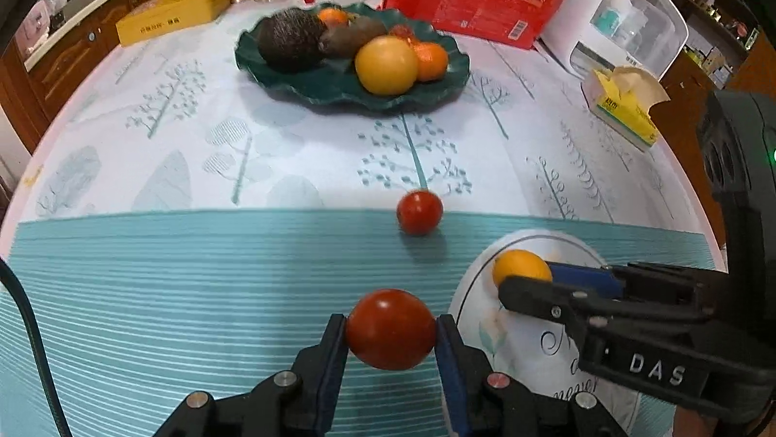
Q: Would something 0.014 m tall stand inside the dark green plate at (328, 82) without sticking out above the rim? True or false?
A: true
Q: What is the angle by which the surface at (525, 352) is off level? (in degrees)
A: 0 deg
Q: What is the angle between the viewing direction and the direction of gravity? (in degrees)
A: 33 deg
